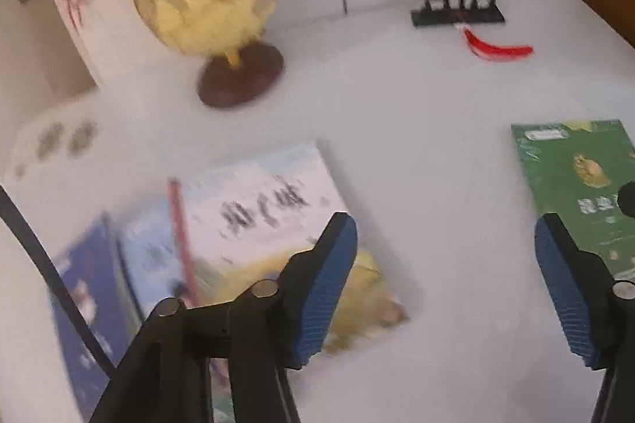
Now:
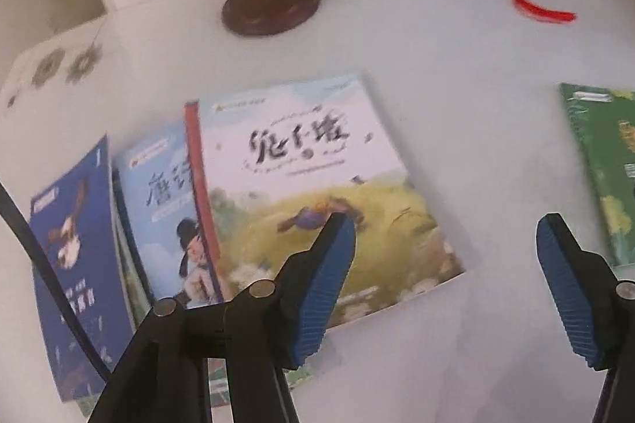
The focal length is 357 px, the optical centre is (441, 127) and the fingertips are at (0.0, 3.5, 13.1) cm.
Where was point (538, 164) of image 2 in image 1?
[489, 208]
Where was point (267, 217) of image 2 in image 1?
[240, 278]
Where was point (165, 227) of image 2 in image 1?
[161, 289]
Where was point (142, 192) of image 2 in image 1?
[141, 260]
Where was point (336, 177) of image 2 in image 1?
[296, 240]
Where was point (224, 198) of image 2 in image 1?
[205, 264]
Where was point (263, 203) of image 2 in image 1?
[237, 267]
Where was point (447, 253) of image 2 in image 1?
[392, 302]
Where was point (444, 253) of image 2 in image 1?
[389, 302]
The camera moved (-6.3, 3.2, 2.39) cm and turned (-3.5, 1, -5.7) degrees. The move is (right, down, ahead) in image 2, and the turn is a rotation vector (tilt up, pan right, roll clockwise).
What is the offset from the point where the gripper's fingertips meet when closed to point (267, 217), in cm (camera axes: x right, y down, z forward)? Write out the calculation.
In image 1: (240, 278)
Lens distortion: too large to triangulate
Estimated depth ≈ 23.3 cm
Right of the camera ≈ -12.8 cm
Down from the camera ≈ 6.6 cm
Offset = (right, down, depth) − fingertips = (-12.8, 6.6, 23.3) − (0.0, 3.5, 13.1) = (-12.8, 3.1, 10.2) cm
Would closing now pinch that exact spot? no
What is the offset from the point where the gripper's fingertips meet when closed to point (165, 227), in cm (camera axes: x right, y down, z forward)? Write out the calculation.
In image 1: (161, 289)
Lens distortion: too large to triangulate
Estimated depth ≈ 21.0 cm
Right of the camera ≈ -21.8 cm
Down from the camera ≈ 7.9 cm
Offset = (right, down, depth) − fingertips = (-21.8, 7.9, 21.0) − (0.0, 3.5, 13.1) = (-21.8, 4.4, 7.9) cm
Would closing now pinch that exact spot? no
